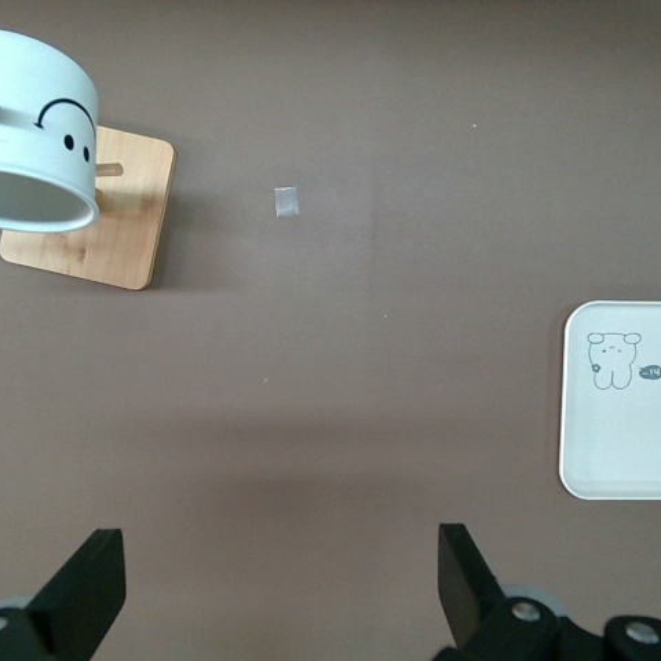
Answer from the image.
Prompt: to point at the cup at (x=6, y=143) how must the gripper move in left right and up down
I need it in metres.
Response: Left: 0.156 m; up: 0.154 m.

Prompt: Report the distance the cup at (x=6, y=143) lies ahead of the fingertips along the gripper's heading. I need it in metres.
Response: 0.130 m.

